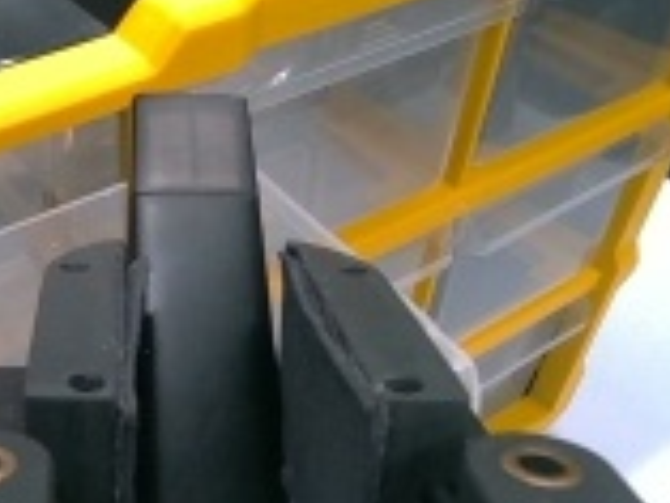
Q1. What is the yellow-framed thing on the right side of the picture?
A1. A rack with clear plastic drawers

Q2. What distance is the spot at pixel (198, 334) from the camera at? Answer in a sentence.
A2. The distance between the camera and the spot at pixel (198, 334) comes out to 0.115 m.

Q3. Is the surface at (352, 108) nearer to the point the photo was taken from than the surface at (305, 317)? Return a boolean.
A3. false

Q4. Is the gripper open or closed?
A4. Partly open

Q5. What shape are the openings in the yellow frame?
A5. Roughly rectangular

